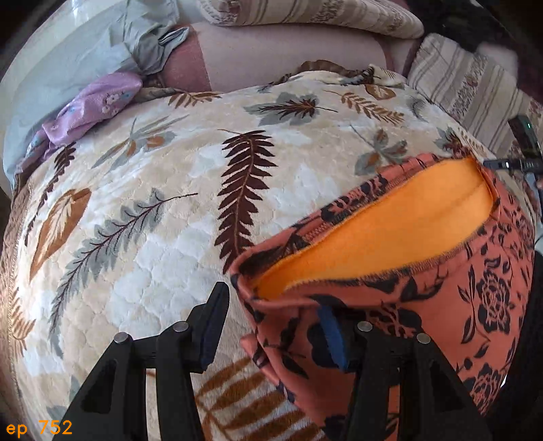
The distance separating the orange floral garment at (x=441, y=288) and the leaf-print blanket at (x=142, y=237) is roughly 27.1 centimeters.
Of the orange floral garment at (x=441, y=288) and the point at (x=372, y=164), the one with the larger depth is the point at (x=372, y=164).
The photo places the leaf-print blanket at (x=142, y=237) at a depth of 17.1 centimeters.
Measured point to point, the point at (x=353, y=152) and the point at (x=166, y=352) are 28.3 centimeters apart.
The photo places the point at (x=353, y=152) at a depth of 24.9 centimeters.
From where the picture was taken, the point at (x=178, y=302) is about 14.1 centimeters away.
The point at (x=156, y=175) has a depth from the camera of 21.3 centimeters.
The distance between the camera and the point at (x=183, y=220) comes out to 18.3 centimeters.
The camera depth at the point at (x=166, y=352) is 6.0 centimeters.
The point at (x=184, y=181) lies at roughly 20.9 centimeters from the camera.
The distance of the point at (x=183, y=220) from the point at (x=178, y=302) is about 7.8 centimeters.
